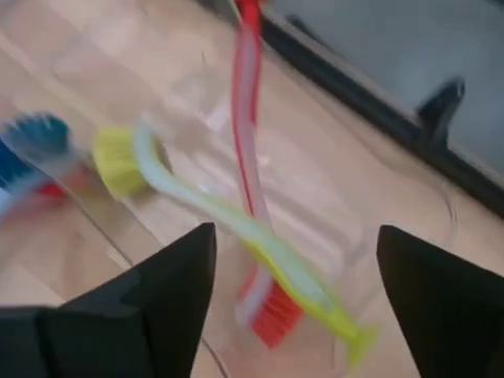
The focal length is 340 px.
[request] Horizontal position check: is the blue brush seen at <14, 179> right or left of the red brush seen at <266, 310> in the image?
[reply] Left
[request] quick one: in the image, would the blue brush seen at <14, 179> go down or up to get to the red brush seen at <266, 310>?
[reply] Down
